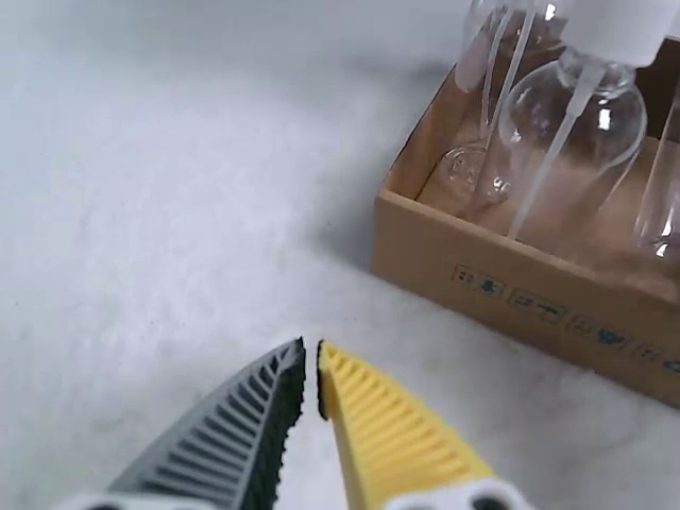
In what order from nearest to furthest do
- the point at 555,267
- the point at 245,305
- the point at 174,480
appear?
the point at 174,480 → the point at 555,267 → the point at 245,305

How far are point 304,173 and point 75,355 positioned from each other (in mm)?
164

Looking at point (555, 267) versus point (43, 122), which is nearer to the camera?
point (555, 267)

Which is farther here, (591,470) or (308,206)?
(308,206)

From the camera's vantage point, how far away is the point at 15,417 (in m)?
0.22

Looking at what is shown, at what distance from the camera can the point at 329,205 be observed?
0.29m

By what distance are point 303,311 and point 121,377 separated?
3.73 inches

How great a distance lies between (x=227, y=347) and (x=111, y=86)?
240 mm

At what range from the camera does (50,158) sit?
1.056ft

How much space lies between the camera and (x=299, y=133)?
32.7 centimetres

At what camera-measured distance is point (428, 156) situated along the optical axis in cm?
26.5

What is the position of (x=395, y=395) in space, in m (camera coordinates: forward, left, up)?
(0.115, -0.013, -0.033)

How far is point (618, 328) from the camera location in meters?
0.20

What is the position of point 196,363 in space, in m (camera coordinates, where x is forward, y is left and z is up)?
(0.241, 0.074, -0.054)

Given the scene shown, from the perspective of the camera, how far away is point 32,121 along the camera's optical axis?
0.34 meters

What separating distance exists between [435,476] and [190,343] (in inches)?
7.23

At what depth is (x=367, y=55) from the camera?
37.1cm
